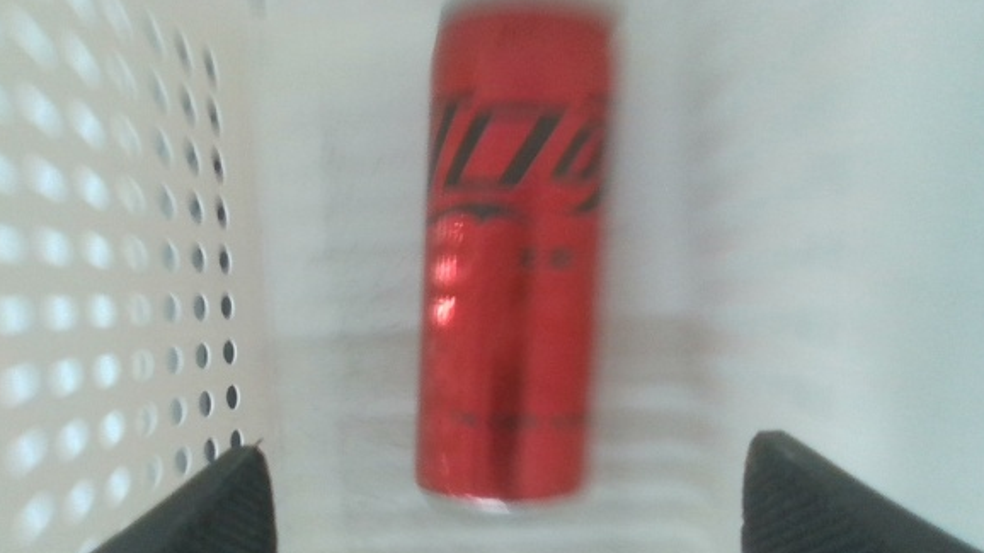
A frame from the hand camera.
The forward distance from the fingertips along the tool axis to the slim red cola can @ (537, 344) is 9.1 centimetres.
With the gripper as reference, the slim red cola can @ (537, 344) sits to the right.
